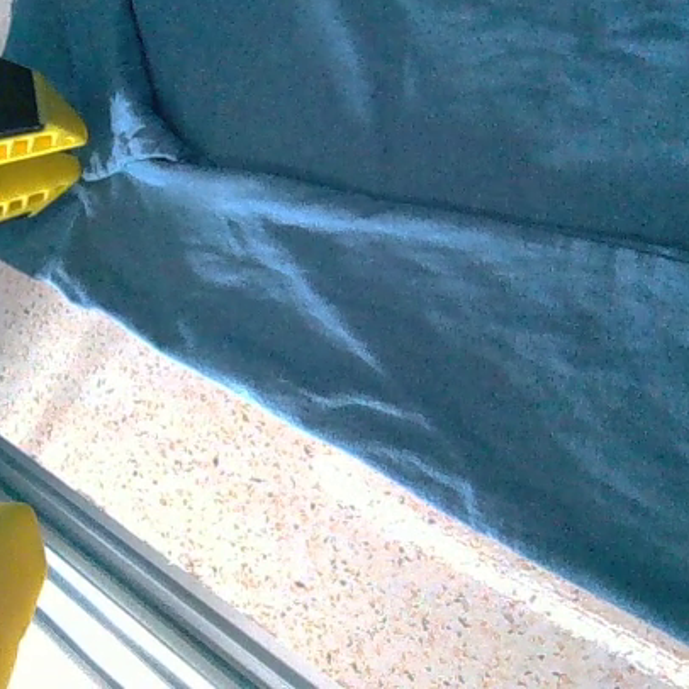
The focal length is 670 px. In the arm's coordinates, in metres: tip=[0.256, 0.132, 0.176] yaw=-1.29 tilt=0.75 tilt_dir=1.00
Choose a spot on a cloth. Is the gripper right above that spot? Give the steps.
Cloth: at (501, 175)
Going straight down, the gripper lands at: (613, 418)
Error right in the picture ≈ -0.037 m
Error up in the picture ≈ 0.091 m
Picture right, in the arm's axes = (cos(yaw), sin(yaw)) = (cos(-1.29), sin(-1.29)) = (0.277, -0.961)
Picture up, in the arm's axes = (-sin(yaw), cos(yaw)) = (0.961, 0.277)
Move = error right × picture right + error up × picture up = -0.037 × (0.277, -0.961) + 0.091 × (0.961, 0.277) = (0.077, 0.061) m
New position = tip + move = (0.256, 0.132) + (0.077, 0.061) = (0.333, 0.193) m
Length of the move = √(0.077² + 0.061²) = 0.098 m
Lined up (within 0.02 m)? 0.098 ≥ 0.02, so no
